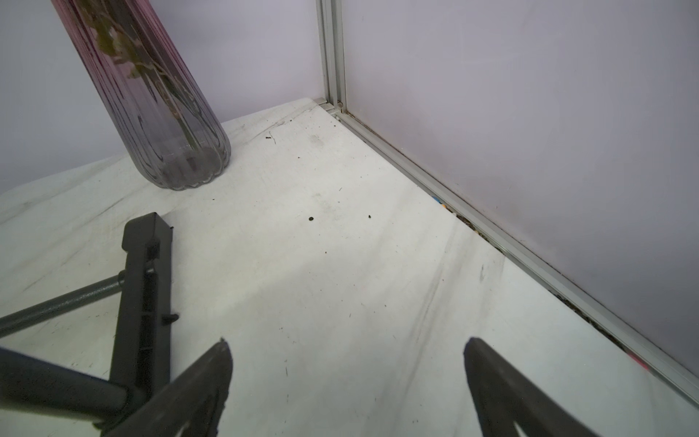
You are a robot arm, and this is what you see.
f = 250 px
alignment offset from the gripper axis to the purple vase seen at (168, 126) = left by 18.5 cm, up by 5.0 cm
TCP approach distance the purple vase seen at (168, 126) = 20.0 cm
